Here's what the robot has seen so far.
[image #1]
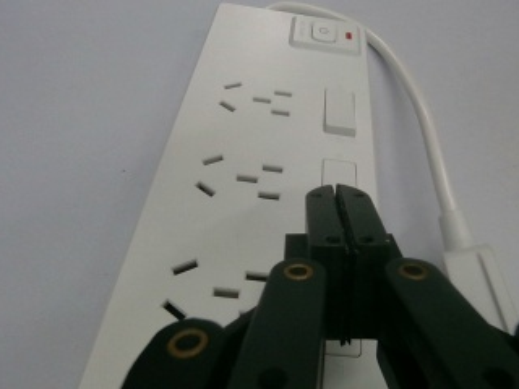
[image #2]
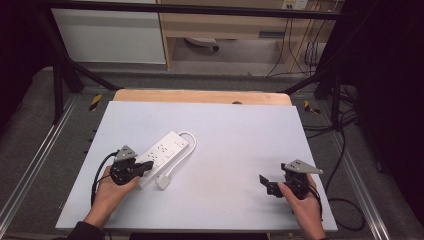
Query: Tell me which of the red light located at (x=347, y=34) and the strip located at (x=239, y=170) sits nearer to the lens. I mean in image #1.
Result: strip
